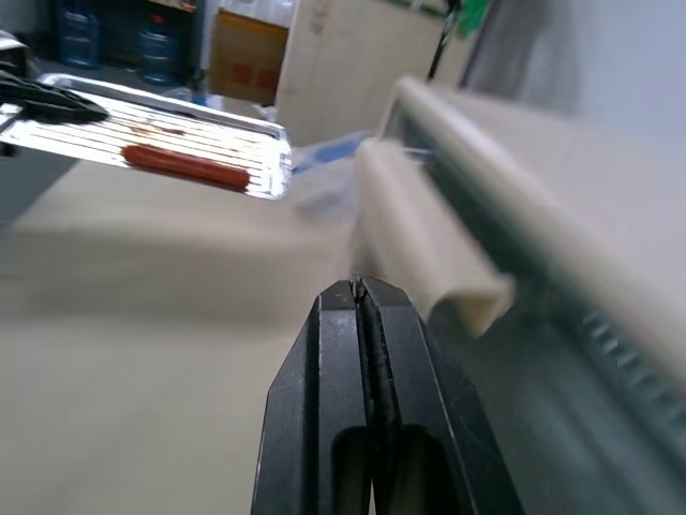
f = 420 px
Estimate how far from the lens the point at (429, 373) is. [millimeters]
Estimated at 65 mm.
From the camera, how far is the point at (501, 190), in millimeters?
That's 158 mm.
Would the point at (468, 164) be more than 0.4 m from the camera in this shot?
no
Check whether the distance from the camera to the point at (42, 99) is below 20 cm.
no
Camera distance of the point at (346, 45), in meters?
Close to 0.926 m.
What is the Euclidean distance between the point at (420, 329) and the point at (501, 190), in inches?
Best guess: 4.1 in.
